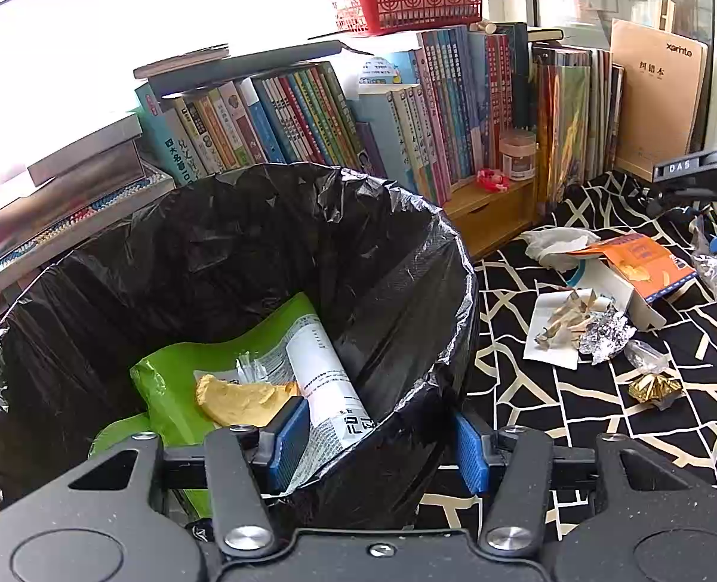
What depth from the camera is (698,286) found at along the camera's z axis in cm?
48.0

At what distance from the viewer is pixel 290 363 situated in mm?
316

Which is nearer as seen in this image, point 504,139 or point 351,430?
point 351,430

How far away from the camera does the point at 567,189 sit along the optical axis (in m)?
0.650

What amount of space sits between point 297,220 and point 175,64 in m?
0.178

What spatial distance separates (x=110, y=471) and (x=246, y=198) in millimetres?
265

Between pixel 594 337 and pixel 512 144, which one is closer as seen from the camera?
pixel 594 337

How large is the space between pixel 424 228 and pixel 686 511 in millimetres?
214

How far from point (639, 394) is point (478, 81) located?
1.462ft

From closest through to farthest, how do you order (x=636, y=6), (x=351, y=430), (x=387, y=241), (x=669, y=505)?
(x=669, y=505) < (x=351, y=430) < (x=387, y=241) < (x=636, y=6)

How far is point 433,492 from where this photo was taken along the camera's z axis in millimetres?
334

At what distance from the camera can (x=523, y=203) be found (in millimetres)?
635

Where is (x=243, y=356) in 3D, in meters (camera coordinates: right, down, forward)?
(-0.089, 0.050, 0.335)

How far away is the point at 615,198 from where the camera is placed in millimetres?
666

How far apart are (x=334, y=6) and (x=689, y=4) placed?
0.558 metres

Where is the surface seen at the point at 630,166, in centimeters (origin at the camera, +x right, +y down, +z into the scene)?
(47.6, -22.4, 66.0)

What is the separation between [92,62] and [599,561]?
600 mm

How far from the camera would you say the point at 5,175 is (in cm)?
37.8

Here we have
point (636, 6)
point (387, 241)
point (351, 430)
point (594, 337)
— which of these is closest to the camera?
point (351, 430)

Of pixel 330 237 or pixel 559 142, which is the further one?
pixel 559 142

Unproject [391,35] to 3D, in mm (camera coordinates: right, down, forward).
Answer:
(36, -305, 468)

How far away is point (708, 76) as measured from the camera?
47.4 centimetres

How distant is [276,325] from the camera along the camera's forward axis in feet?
1.118
